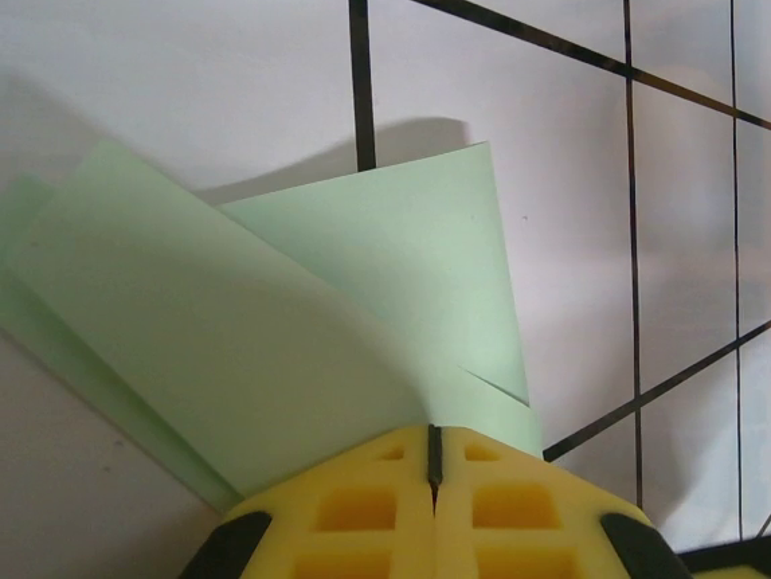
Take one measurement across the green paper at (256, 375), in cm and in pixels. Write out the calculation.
True size ≈ 2.9 cm
Endpoints: (204, 458), (318, 279)
Size in pixels = √((318 - 204)² + (458 - 279)²) = 212 px
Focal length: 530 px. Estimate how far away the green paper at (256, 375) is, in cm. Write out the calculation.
Depth = focal length × true size / size in pixels = 530 × 2.9 / 212 = 7.2 cm
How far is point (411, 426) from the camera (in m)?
0.090
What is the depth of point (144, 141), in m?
0.066
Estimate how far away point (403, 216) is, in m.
0.094
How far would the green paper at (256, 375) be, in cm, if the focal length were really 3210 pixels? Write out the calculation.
Depth = focal length × true size / size in pixels = 3210 × 2.9 / 212 = 43.9 cm
